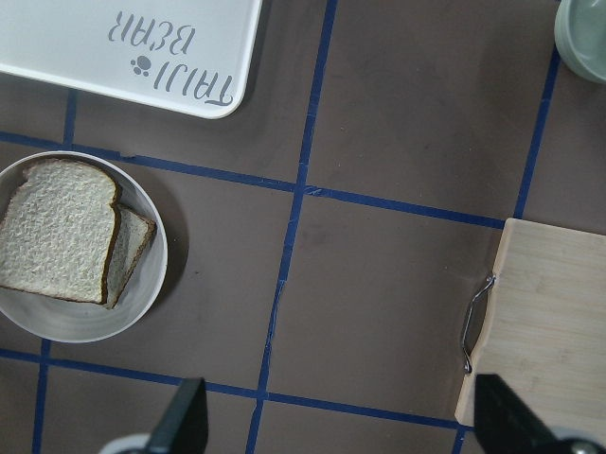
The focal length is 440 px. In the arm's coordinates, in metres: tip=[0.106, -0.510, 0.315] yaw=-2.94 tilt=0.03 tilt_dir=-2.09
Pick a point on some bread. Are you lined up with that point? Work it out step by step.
Bread: pixel (60, 226)
Spot straight below the gripper: (310, 254)
Gap right in the picture ≈ -0.246 m
Gap up in the picture ≈ 0.039 m
Picture right, in the arm's axes = (cos(yaw), sin(yaw)) = (cos(-2.94), sin(-2.94)) = (-0.980, -0.200)
Picture up, in the arm's axes = (-sin(yaw), cos(yaw)) = (0.200, -0.980)
Move = gap right × picture right + gap up × picture up = -0.246 × (-0.980, -0.200) + 0.039 × (0.200, -0.980) = (0.249, 0.011) m
New position = tip + move = (0.106, -0.510) + (0.249, 0.011) = (0.355, -0.499) m
Length of the move = √(0.249² + 0.011²) = 0.249 m
Lined up (within 0.02 m)? 0.249 ≥ 0.02, so no
